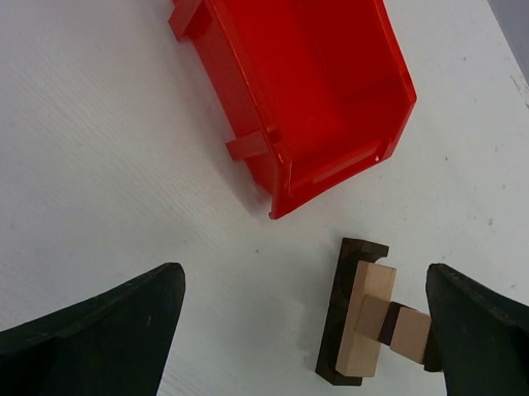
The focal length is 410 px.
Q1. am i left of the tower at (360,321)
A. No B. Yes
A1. B

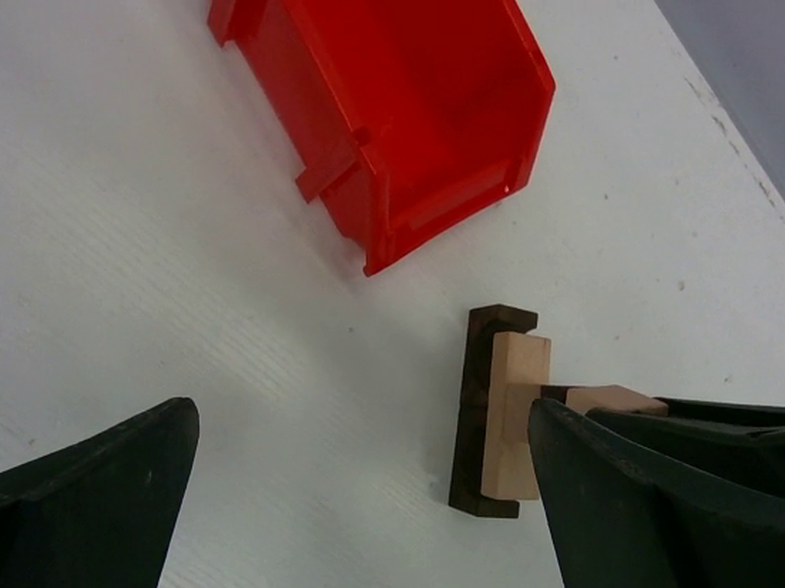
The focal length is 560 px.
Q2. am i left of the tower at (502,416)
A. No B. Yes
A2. B

